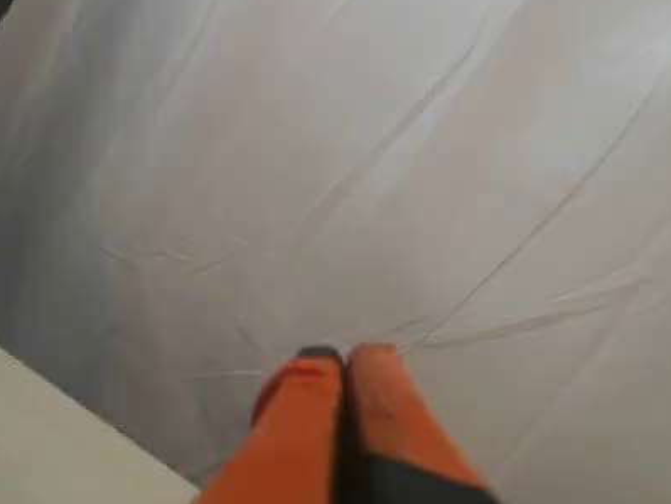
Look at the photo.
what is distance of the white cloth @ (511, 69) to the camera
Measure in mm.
701 mm from the camera.
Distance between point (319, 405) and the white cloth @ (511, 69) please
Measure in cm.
The distance is about 64.6 cm.
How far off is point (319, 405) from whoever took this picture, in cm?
9.8 cm, roughly.
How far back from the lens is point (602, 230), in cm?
I'd say 72.5 cm.
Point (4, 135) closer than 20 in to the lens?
no
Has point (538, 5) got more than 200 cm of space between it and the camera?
no
